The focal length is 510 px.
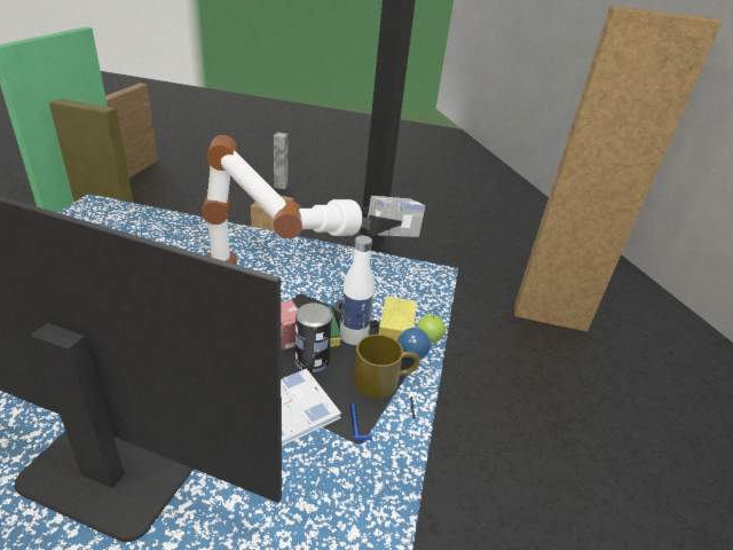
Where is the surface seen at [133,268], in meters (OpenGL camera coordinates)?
(-0.235, 0.006, -0.517)

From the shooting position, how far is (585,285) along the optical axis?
2.497 m

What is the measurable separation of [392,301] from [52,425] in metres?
0.661

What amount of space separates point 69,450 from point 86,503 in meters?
0.103

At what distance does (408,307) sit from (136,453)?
0.583m

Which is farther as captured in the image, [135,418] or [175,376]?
[135,418]

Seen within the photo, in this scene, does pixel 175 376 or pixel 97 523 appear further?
pixel 97 523

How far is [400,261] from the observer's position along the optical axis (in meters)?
1.327

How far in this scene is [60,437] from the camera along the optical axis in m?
0.800

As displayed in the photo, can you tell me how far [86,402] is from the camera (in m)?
0.639

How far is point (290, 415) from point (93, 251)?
1.506 feet

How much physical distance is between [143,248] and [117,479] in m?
0.432

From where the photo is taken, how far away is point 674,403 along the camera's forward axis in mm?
2270

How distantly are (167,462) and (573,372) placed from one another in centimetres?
203.6

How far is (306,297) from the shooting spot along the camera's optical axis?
45.92 inches

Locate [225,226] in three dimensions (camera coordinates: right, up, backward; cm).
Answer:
(-31.7, 10.9, -115.3)

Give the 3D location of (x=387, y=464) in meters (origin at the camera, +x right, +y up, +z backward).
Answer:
(0.034, -0.304, -0.824)

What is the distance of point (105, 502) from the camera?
0.720 m

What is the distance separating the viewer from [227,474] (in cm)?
66.2

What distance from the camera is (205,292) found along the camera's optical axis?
0.499 meters
